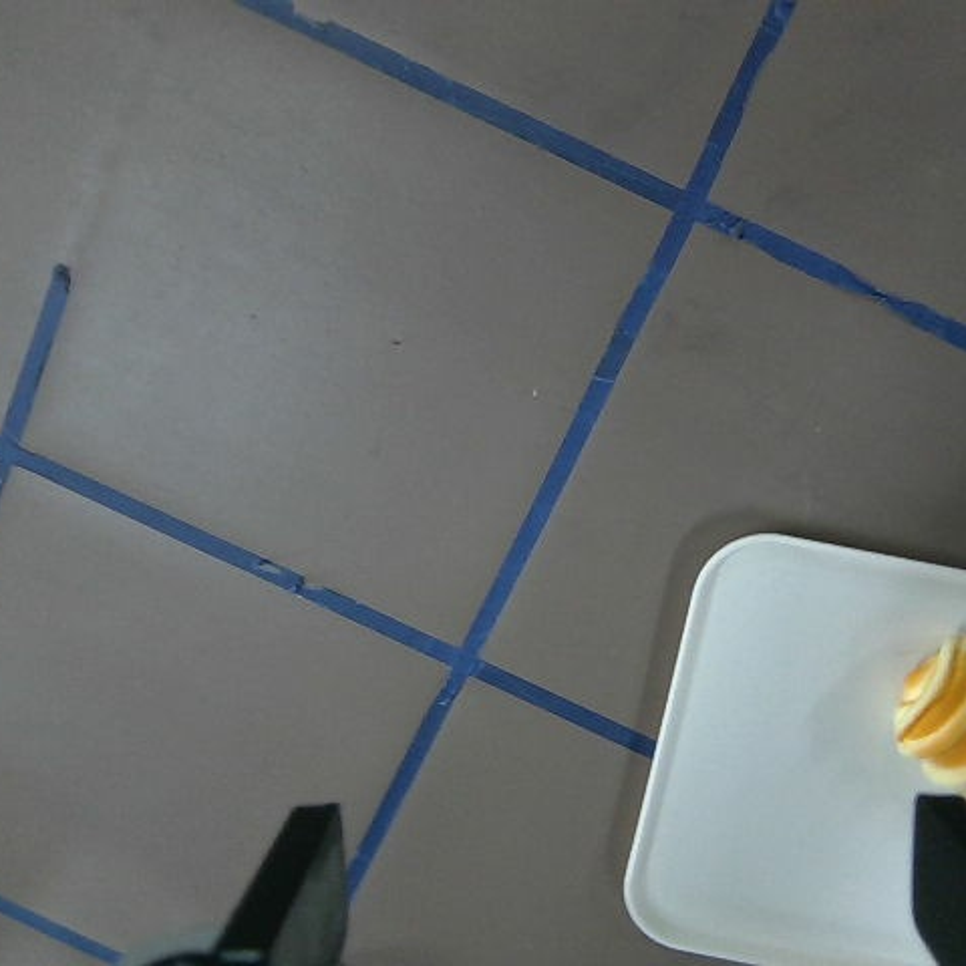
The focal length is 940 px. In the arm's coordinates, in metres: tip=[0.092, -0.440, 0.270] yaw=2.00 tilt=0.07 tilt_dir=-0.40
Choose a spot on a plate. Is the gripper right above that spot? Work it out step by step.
Plate: at (771, 856)
Where the gripper would land: (616, 519)
Gap right in the image ~ 0.074 m
Gap up in the image ~ -0.172 m
Image right, in the arm's axes = (cos(yaw), sin(yaw)) = (cos(2.00), sin(2.00)) = (-0.416, 0.909)
Image up, in the arm's axes = (-sin(yaw), cos(yaw)) = (-0.909, -0.416)
Move = gap right * image right + gap up * image up = 0.074 * (-0.416, 0.909) + (-0.172) * (-0.909, -0.416) = (0.126, 0.139) m
Target = tip + move = (0.092, -0.440) + (0.126, 0.139) = (0.218, -0.301) m
Distance to move = sqrt(0.126**2 + 0.139**2) = 0.188 m
Lined up (within 0.02 m)? 0.188 >= 0.02, so no
